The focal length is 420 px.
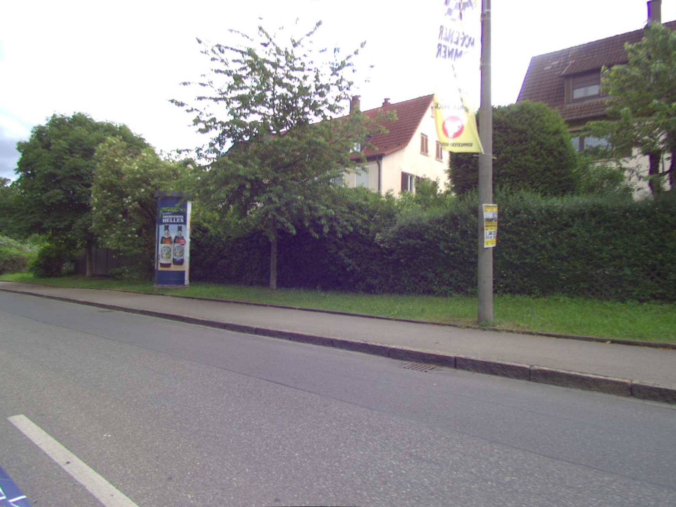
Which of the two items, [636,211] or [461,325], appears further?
[636,211]

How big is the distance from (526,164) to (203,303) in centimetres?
1095

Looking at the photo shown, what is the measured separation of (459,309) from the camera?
1005 cm

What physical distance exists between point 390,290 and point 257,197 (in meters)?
5.27

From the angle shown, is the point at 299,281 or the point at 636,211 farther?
the point at 299,281

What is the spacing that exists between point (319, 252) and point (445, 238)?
5.14 meters

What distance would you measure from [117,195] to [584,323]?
61.0 ft

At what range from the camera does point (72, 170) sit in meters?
21.8

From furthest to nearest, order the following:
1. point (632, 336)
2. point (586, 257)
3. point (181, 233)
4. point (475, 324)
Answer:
point (181, 233), point (586, 257), point (475, 324), point (632, 336)

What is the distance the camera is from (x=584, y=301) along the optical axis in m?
10.1

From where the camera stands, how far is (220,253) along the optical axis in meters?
19.6

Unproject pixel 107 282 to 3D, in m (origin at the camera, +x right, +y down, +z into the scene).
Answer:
(-13.57, 1.68, 24.22)

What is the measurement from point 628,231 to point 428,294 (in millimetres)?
5333

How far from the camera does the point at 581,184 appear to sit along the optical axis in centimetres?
1311

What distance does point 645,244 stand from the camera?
32.5 feet

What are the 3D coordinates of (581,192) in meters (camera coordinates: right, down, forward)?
(7.26, -1.77, 12.98)

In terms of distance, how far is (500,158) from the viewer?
1280cm

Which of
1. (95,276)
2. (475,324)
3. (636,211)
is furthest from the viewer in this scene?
(95,276)

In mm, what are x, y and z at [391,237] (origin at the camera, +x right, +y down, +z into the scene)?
(1685, -499, 13581)

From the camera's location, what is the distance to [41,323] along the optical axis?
1061 centimetres

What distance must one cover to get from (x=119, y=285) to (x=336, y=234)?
1226 cm

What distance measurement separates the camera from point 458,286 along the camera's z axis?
12.6 meters

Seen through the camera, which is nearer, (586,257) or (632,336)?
(632,336)
